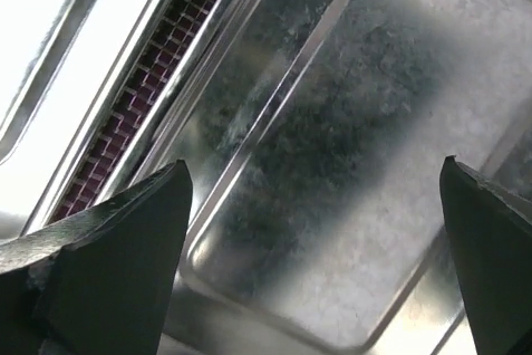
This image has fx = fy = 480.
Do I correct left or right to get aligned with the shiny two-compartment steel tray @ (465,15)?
right
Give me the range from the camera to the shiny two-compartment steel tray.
7.4 inches
